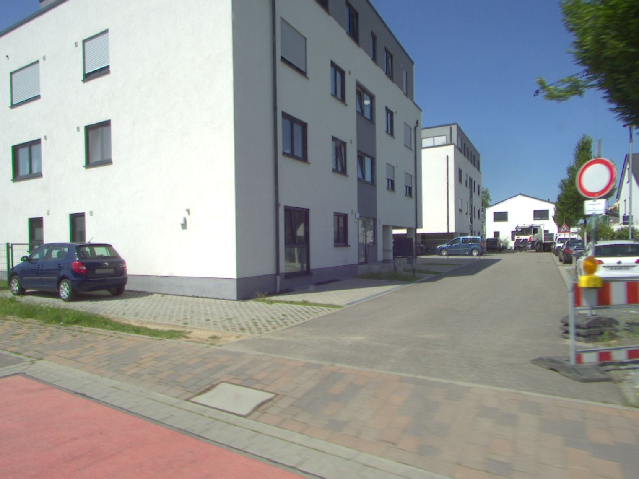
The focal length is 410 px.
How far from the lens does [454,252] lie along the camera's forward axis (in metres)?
37.8

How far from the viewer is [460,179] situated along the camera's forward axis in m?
41.5

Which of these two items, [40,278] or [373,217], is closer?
[40,278]

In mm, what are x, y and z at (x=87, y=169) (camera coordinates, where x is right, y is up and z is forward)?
(-8005, 2323, 13865)

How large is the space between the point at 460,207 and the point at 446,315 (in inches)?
1345

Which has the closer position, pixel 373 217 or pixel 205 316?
pixel 205 316

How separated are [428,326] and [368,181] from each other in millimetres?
12621

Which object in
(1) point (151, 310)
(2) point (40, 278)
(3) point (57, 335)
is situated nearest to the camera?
(3) point (57, 335)

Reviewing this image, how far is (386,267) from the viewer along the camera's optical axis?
1839 centimetres

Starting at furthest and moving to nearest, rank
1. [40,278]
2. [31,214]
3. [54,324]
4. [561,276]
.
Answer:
[561,276]
[31,214]
[40,278]
[54,324]

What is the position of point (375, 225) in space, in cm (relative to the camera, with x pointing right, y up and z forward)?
(273, 64, 2025)

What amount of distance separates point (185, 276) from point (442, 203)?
31.3m

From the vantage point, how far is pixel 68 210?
1440cm

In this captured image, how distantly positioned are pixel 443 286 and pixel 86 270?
35.6ft

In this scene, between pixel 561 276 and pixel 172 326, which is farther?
pixel 561 276

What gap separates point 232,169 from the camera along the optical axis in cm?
1085

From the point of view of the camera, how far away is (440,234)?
4711 cm

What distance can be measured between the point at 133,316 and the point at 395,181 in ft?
56.4

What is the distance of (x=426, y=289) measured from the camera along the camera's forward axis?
43.1 ft

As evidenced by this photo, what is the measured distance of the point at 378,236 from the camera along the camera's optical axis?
2039 centimetres

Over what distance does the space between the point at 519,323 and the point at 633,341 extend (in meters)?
1.77

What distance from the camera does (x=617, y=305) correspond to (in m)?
4.87

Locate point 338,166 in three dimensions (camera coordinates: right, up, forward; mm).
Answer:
(769, 2814, 16677)
